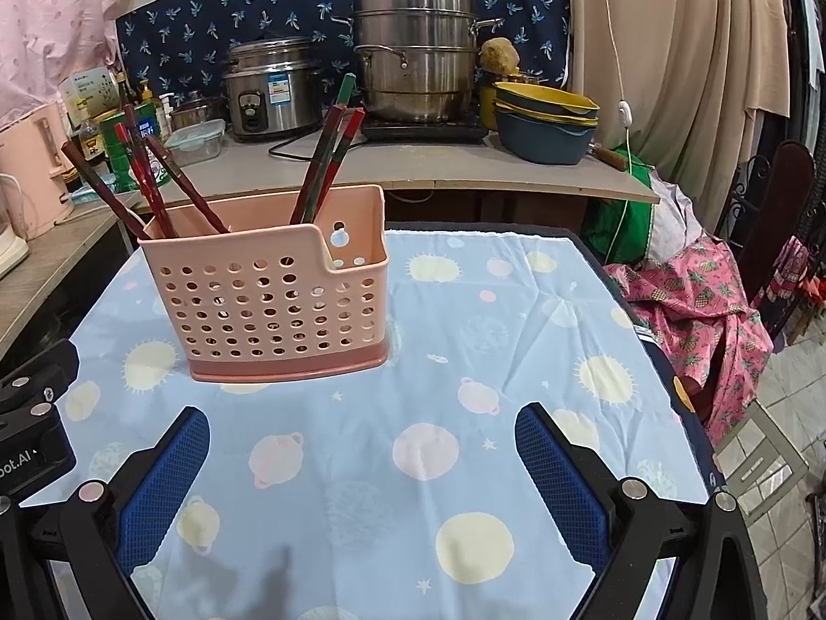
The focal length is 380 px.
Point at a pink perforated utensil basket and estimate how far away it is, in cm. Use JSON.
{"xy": [270, 300], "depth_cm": 27.5}
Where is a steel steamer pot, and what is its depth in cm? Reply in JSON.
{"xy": [413, 29], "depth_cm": 61.4}
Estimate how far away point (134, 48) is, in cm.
88.6
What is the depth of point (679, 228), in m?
0.68
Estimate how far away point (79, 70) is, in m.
0.76
